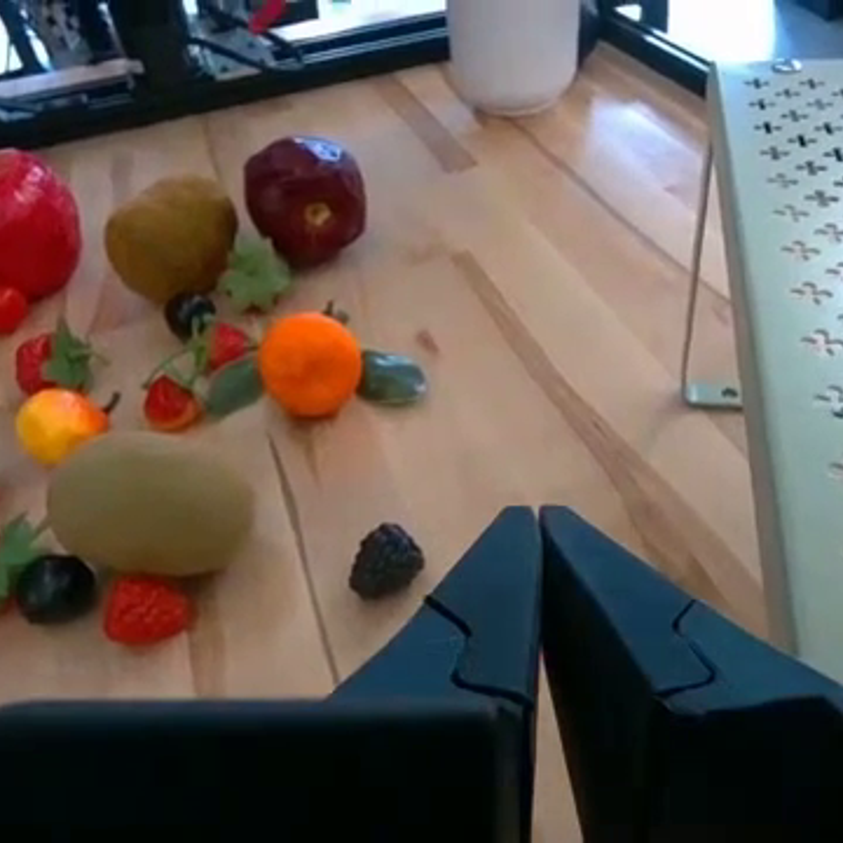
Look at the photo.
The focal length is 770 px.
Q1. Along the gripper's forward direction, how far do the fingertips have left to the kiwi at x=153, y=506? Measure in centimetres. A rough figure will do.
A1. about 14 cm

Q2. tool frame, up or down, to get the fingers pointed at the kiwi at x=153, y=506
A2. down

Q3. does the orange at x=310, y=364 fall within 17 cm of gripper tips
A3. no

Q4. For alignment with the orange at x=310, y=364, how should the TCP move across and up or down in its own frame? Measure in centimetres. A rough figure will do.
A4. 8 cm to the left, 3 cm down

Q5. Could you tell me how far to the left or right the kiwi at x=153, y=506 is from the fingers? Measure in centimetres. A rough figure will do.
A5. 12 cm to the left

